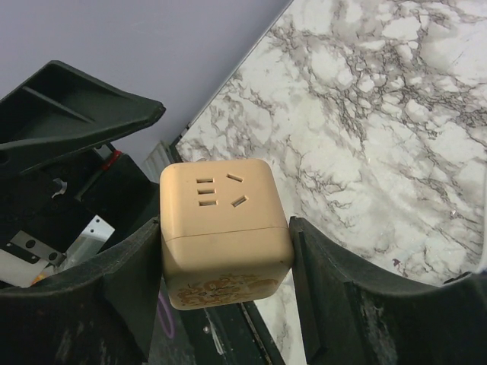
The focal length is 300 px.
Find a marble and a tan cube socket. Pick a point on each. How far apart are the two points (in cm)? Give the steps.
Marble: at (359, 96), depth ≈ 46.3 cm
Tan cube socket: at (227, 246), depth ≈ 11.9 cm
Difference in the image plane ≈ 24.6 cm
Depth difference = 46.3 − 11.9 = 34.4 cm
Total distance = √(difference in the image plane² + depth difference²) = √(24.6² + 34.4²) = 42.3 cm
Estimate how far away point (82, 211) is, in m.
0.23
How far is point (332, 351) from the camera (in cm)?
8.8
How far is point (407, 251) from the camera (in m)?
0.36
